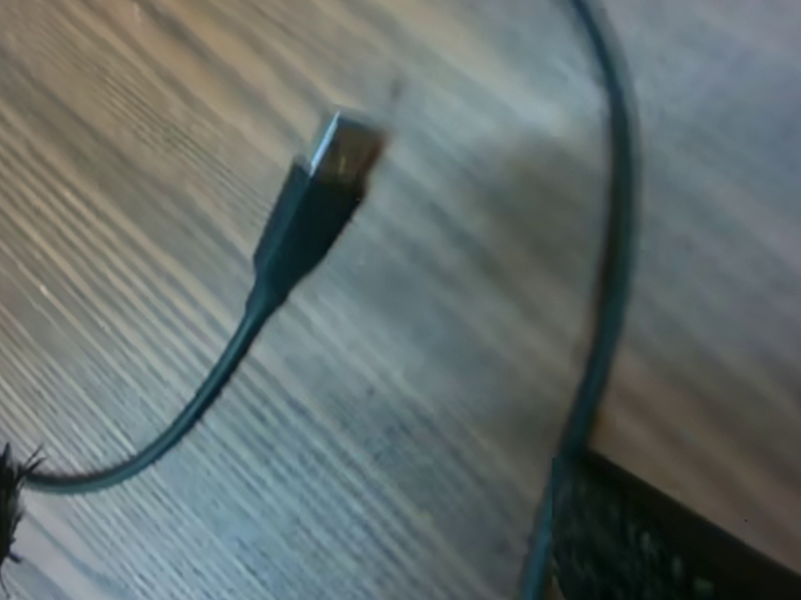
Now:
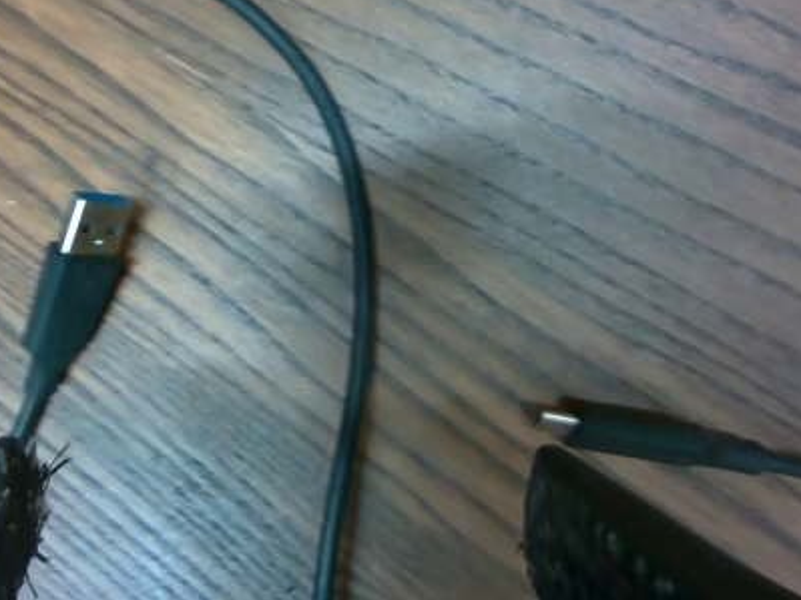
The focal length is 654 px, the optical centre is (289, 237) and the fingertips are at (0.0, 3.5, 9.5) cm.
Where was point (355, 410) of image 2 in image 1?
[598, 375]
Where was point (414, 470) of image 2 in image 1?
[659, 443]
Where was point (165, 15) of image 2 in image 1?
out of view
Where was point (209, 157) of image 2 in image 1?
[466, 82]
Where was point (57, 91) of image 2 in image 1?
[303, 7]
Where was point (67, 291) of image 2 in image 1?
[305, 212]
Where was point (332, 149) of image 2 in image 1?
[604, 83]
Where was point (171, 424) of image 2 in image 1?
[391, 361]
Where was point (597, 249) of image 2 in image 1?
out of view
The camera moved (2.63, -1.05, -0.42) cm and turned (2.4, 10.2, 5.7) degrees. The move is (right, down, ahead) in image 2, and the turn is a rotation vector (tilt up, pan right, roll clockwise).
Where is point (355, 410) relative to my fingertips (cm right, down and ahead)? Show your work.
Match in image 1: (598, 375)
Lens distortion: small
Without the rotation = (598, 375) rotated by (-2.4, -10.2, -5.7) degrees = (480, 370)
Shift in x = 480 - 355 = 125 px
Pixels from centre = 480 - 289 = 191 px
Depth = (focal length * move right - pixels from centre * move ahead) / shift = (654 * 2.63 - 191 * (-0.42)) / 125 = (1720.02 - (-80.22)) / 125 = 1800.24 / 125 = 14.4 cm
Right of the camera = (x - centre x) * depth / focal length = (355 - 289) * 14.4 / 654 = 1.5 cm
Down from the camera = (y - centre y) * depth / focal length = (410 - 237) * 14.4 / 654 = 3.8 cm
Offset = (right, down, depth) - fingertips = (1.5, 3.8, 14.4) - (0.0, 3.5, 9.5) = (1.5, 0.3, 4.9) cm
Between the fingers? no
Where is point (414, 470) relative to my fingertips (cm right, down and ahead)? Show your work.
Match in image 1: (659, 443)
Lens distortion: small
Without the rotation = (659, 443) rotated by (-2.4, -10.2, -5.7) degrees = (540, 426)
Shift in x = 540 - 414 = 126 px
Pixels from centre = 540 - 289 = 251 px
Depth = (focal length * move right - pixels from centre * move ahead) / shift = (654 * 2.63 - 251 * (-0.42)) / 126 = (1720.02 - (-105.42)) / 126 = 1825.44 / 126 = 14.5 cm
Right of the camera = (x - centre x) * depth / focal length = (414 - 289) * 14.5 / 654 = 2.8 cm
Down from the camera = (y - centre y) * depth / focal length = (470 - 237) * 14.5 / 654 = 5.2 cm
Offset = (right, down, depth) - fingertips = (2.8, 5.2, 14.5) - (0.0, 3.5, 9.5) = (2.8, 1.7, 5.0) cm
Between the fingers? no
